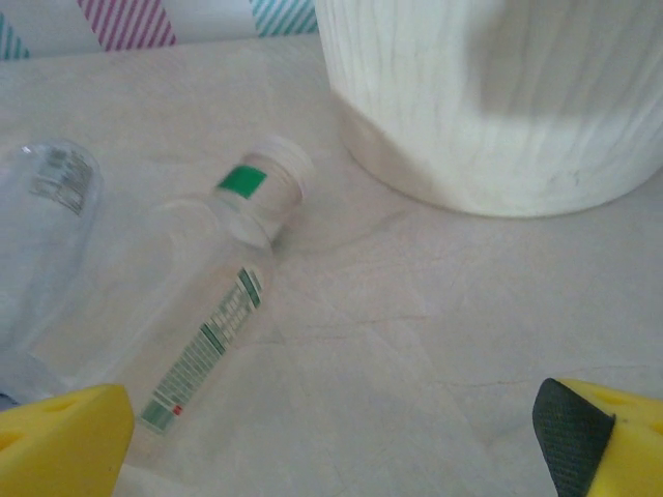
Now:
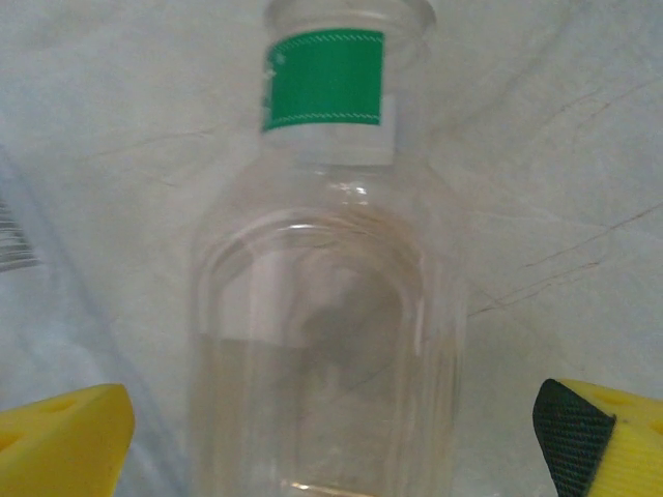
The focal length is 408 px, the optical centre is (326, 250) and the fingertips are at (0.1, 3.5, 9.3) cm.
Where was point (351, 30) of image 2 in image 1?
[258, 170]
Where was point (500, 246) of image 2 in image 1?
[299, 312]
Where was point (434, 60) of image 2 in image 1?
[313, 224]
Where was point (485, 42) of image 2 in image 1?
[338, 225]
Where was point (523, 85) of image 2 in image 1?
[346, 247]
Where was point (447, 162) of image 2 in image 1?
[295, 265]
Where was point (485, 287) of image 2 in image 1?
[281, 329]
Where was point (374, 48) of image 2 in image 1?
[261, 177]
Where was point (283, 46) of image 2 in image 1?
[239, 167]
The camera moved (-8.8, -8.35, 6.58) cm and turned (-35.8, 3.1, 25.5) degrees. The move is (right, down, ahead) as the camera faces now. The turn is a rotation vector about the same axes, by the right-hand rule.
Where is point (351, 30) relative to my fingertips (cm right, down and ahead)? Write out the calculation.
In image 1: (258, 170)
Lens distortion: small
Without the rotation = (258, 170) rotated by (35.8, -3.1, -25.5) degrees = (93, -107)
Shift in x = 93 - 351 = -258 px
Pixels from centre = 93 - 326 = -233 px
Depth = (focal length * move right - pixels from centre * move ahead) / shift = (408 * (-8.8) - (-233) * 6.58) / (-258) = (-3590.4 - (-1533.14)) / (-258) = -2057.26 / (-258) = 8.0 cm
Right of the camera = (x - centre x) * depth / focal length = (351 - 326) * 8.0 / 408 = 0.5 cm
Down from the camera = (y - centre y) * depth / focal length = (30 - 250) * 8.0 / 408 = -4.3 cm
Offset = (right, down, depth) - fingertips = (0.5, -4.3, 8.0) - (0.1, 3.5, 9.3) = (0.4, -7.8, -1.3) cm
Between the fingers? no
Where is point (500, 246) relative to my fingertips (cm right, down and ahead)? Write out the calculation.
In image 1: (299, 312)
Lens distortion: small
Without the rotation = (299, 312) rotated by (35.8, -3.1, -25.5) degrees = (244, 62)
Shift in x = 244 - 500 = -256 px
Pixels from centre = 244 - 326 = -82 px
Depth = (focal length * move right - pixels from centre * move ahead) / shift = (408 * (-8.8) - (-82) * 6.58) / (-256) = (-3590.4 - (-539.56)) / (-256) = -3050.84 / (-256) = 11.9 cm
Right of the camera = (x - centre x) * depth / focal length = (500 - 326) * 11.9 / 408 = 5.1 cm
Down from the camera = (y - centre y) * depth / focal length = (246 - 250) * 11.9 / 408 = -0.1 cm
Offset = (right, down, depth) - fingertips = (5.1, -0.1, 11.9) - (0.1, 3.5, 9.3) = (5.0, -3.6, 2.6) cm
Between the fingers? no
